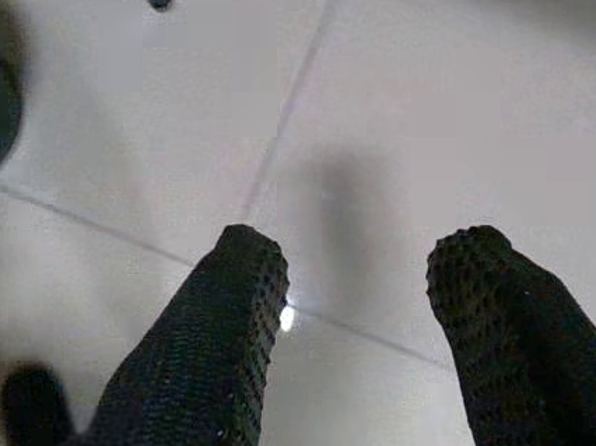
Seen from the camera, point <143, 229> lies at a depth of 64.1 cm.
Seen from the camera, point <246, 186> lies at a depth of 63.9 cm.
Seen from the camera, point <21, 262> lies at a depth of 64.3 cm.
